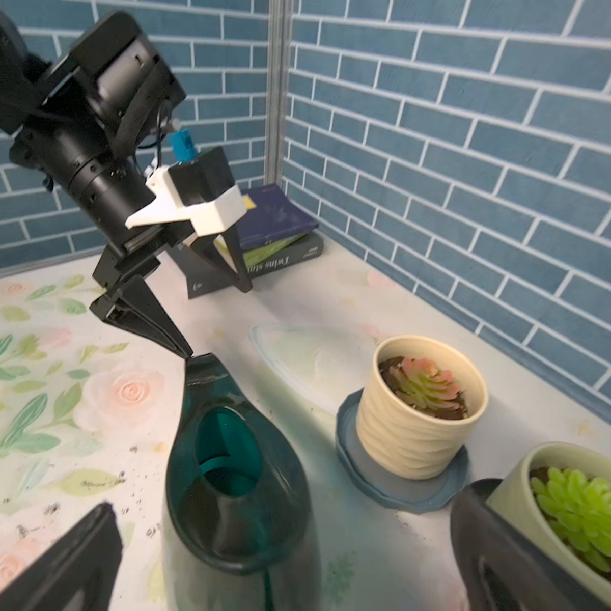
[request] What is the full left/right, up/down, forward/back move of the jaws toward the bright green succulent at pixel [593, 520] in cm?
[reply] Right: 22.1cm, down: 13.9cm and forward: 9.5cm.
